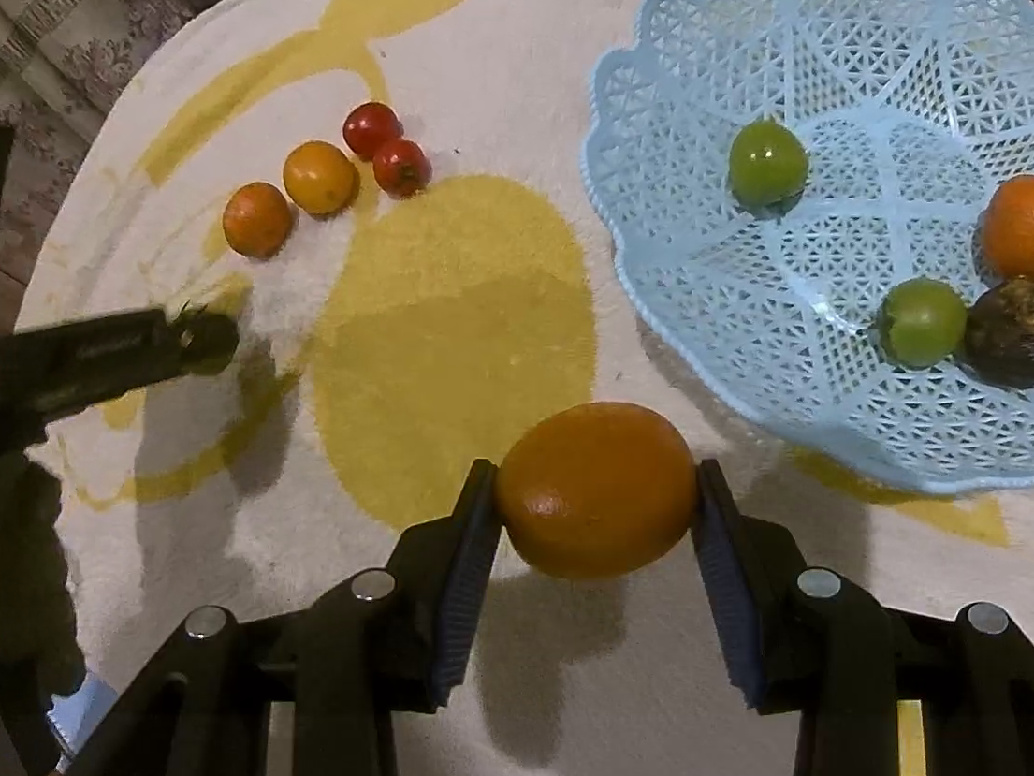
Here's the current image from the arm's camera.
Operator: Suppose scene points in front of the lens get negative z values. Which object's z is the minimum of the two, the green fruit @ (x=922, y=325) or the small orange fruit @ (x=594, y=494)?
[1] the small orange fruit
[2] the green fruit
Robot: [2] the green fruit
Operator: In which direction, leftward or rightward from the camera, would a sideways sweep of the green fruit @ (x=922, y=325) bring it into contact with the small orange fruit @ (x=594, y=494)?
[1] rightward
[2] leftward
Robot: [2] leftward
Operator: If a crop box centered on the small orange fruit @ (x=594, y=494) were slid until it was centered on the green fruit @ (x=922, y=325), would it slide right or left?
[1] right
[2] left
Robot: [1] right
